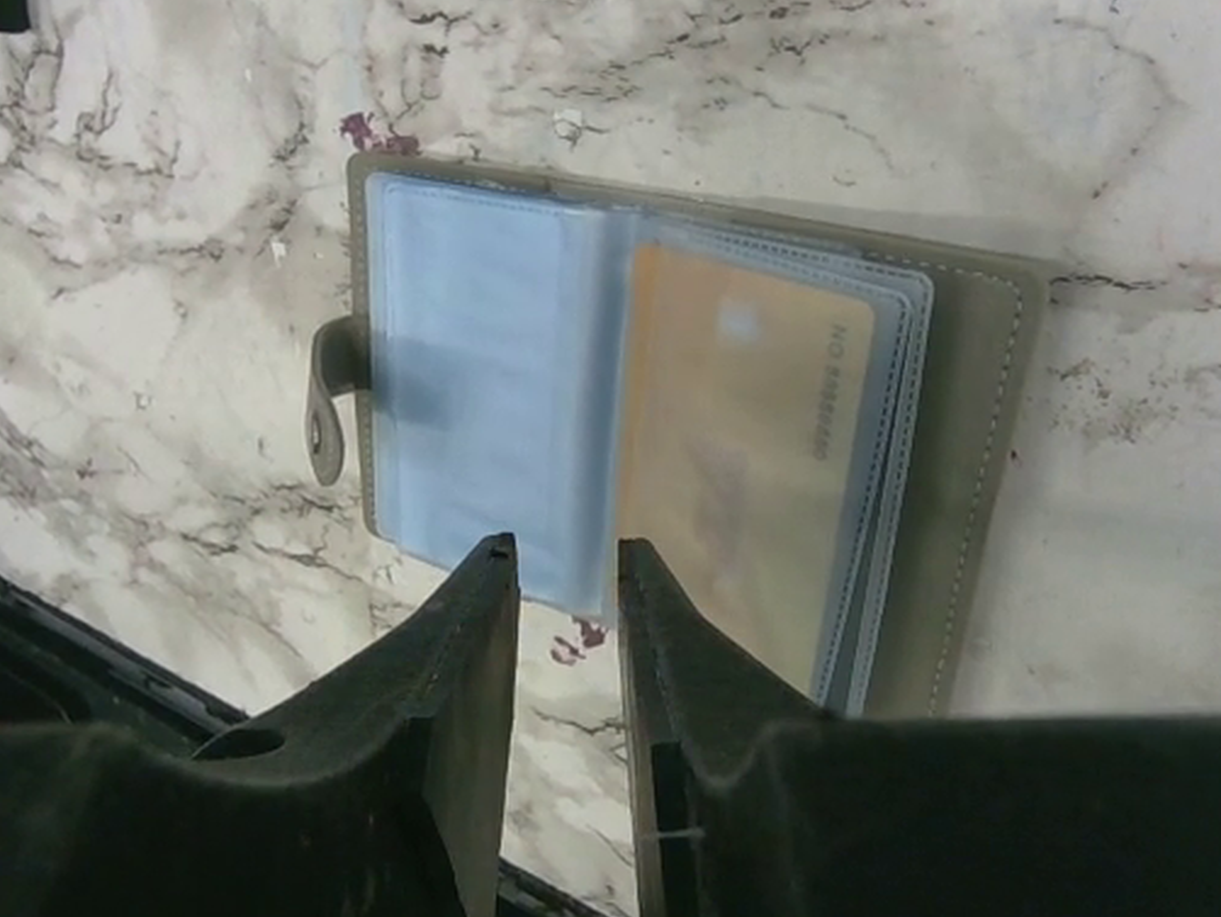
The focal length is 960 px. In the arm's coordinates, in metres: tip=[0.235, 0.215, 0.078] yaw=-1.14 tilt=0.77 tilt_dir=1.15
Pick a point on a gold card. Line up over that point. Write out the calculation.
Gold card: at (745, 366)
Spot straight below the gripper: (720, 460)
Error right in the image ≈ 0.005 m
Error up in the image ≈ 0.020 m
Image right, in the arm's axes = (cos(yaw), sin(yaw)) = (cos(-1.14), sin(-1.14)) = (0.418, -0.909)
Image up, in the arm's axes = (-sin(yaw), cos(yaw)) = (0.909, 0.418)
Move = error right × image right + error up × image up = 0.005 × (0.418, -0.909) + 0.020 × (0.909, 0.418) = (0.020, 0.004) m
Target = tip + move = (0.235, 0.215) + (0.020, 0.004) = (0.255, 0.219) m
Distance to move = √(0.020² + 0.004²) = 0.02040 m
Lined up before moving (within 0.02 m)? 0.02040 ≥ 0.02, so no
